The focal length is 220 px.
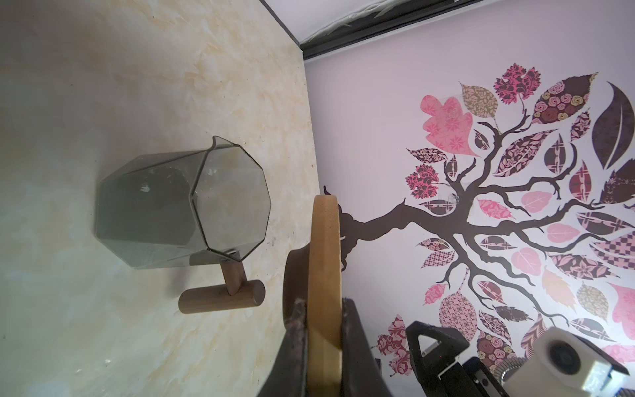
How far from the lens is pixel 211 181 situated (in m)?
0.144

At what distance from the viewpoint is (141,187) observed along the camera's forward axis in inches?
5.98

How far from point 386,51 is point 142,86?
574 mm

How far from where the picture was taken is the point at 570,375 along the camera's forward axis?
0.175 meters

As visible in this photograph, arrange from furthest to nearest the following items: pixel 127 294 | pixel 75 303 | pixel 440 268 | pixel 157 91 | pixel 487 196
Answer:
pixel 440 268 → pixel 487 196 → pixel 157 91 → pixel 127 294 → pixel 75 303

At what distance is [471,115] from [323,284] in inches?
24.54

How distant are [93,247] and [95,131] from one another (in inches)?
3.17

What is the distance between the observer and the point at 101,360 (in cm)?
15.7

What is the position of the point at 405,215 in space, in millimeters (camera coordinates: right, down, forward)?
(232, 67, 612)

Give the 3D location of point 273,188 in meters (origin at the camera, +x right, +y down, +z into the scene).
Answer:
(-0.084, -0.002, 0.392)

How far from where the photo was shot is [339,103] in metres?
0.642

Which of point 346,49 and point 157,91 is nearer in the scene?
point 157,91

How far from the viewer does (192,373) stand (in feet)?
0.717

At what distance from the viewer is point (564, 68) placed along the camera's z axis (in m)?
0.480

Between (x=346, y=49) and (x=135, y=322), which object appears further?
(x=346, y=49)

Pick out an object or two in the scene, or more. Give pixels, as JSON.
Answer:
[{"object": "smoky glass pitcher", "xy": [164, 212]}]

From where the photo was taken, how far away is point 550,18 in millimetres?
479

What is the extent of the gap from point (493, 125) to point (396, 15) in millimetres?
350
